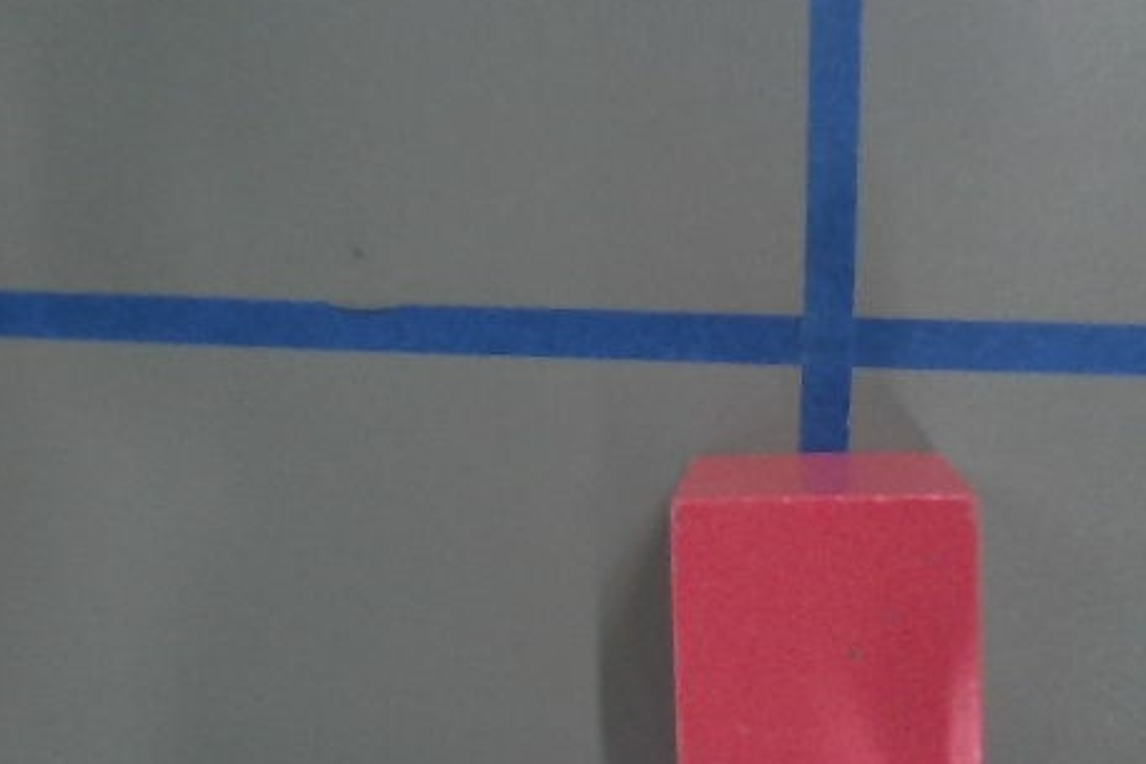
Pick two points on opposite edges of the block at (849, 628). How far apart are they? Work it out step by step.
Actual size ≈ 4.9 cm
Edges: (675, 632), (979, 626)
Size in the image = √((979 − 675)² + (632 − 626)²) = 304 px
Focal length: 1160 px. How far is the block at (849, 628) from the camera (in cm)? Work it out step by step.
Distance from the camera = focal length × actual size ÷ size in the image = 1160 × 4.9 ÷ 304 = 18.7 cm
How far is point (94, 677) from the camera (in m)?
0.254
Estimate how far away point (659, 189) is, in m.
0.233
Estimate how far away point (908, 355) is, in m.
0.231
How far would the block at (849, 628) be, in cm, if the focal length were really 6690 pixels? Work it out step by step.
Distance from the camera = focal length × actual size ÷ size in the image = 6690 × 4.9 ÷ 304 = 107.8 cm
